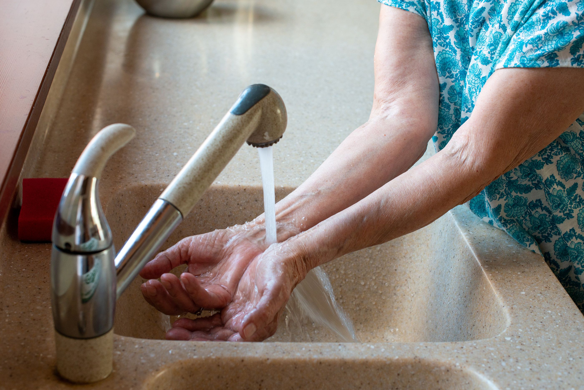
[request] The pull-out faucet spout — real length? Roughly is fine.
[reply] It's 31cm long.
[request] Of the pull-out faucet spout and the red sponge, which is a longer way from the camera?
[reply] the red sponge
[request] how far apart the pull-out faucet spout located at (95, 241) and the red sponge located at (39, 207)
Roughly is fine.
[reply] Around 28cm.
